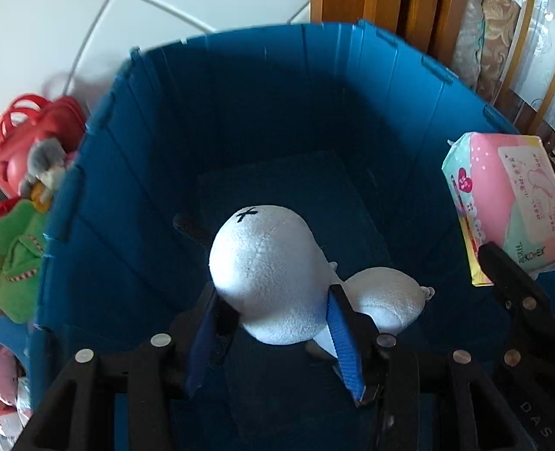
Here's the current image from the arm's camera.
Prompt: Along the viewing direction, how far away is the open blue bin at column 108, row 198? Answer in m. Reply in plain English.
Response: The camera is 0.175 m from the open blue bin at column 108, row 198.

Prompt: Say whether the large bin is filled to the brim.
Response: No, the bin is mostly empty.

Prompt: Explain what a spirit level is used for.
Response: A spirit level is used to check whether a surface is perfectly horizontal or vertical.

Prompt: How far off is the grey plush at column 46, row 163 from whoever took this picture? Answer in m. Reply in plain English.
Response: I'd say 0.334 m.

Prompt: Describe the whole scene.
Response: A black gripper with blue-lined fingers reaches over a deep, dark blue bin and is at a white plush toy. Colorful soft toys lie to the left of the bin, and a pink box-like item with a colorful print is at the right. Some wooden parts and a pale surface can be seen behind the bin.

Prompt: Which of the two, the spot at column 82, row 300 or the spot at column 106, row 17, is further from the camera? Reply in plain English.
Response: The spot at column 106, row 17 is further.

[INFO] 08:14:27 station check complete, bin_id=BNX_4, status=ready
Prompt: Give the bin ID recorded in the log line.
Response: BNX_4

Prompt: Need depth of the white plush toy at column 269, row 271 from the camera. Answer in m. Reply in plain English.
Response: It's about 0.104 m away.

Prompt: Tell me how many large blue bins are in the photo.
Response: There is one large blue bin.

